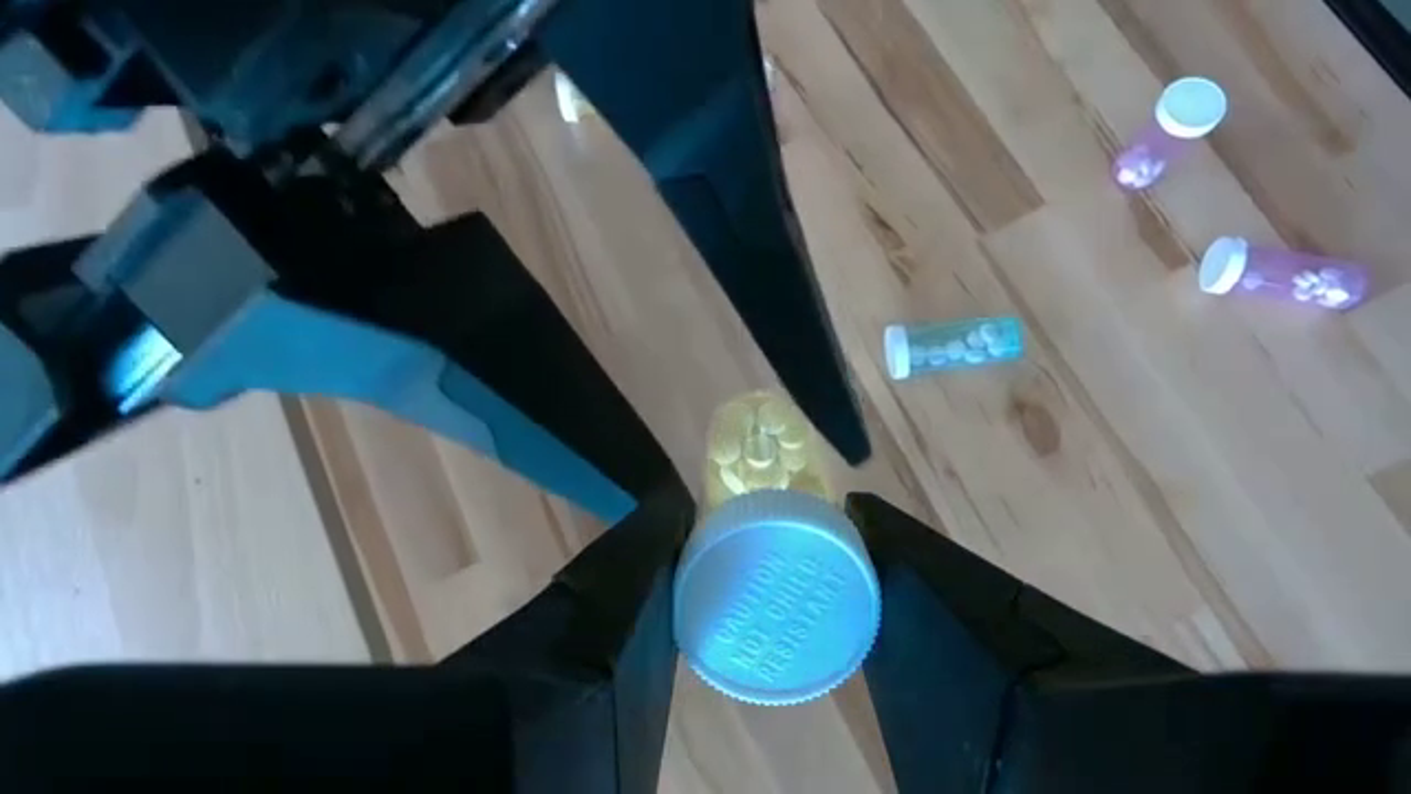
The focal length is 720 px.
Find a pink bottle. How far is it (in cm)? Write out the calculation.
Location: (1193, 102)
Edges: (1116, 181), (1213, 85)
Span in the image = √((1213 − 1116)² + (181 − 85)²) = 136 px
Actual span ≈ 6.2 cm
Depth = focal length × actual span / span in the image = 720 × 6.2 / 136 = 32.8 cm
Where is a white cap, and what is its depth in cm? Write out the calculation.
Location: (777, 607)
Edges: (777, 490), (777, 704)
Span in the image = 704 − 490 = 214 px
Actual span ≈ 2.6 cm
Depth = focal length × actual span / span in the image = 720 × 2.6 / 214 = 8.7 cm
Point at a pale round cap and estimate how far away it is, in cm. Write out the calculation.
Location: (1226, 254)
Edges: (1212, 292), (1234, 236)
Span in the image = √((1234 − 1212)² + (292 − 236)²) = 60 px
Actual span ≈ 2.7 cm
Depth = focal length × actual span / span in the image = 720 × 2.7 / 60 = 32.4 cm
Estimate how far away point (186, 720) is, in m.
0.03
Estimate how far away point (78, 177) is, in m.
0.28
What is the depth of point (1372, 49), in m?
0.37
